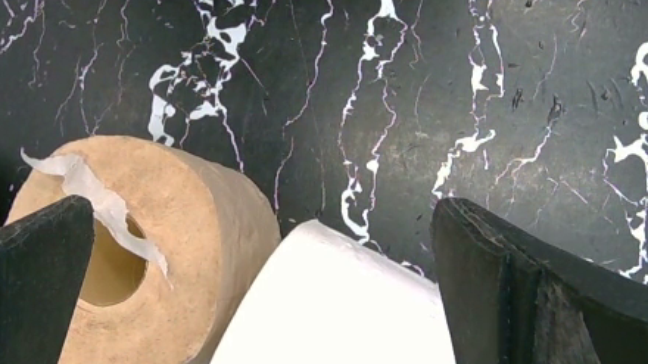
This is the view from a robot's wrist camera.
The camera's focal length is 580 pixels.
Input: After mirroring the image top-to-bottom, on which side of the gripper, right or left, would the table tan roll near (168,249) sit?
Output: left
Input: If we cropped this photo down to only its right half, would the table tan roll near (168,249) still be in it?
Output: no
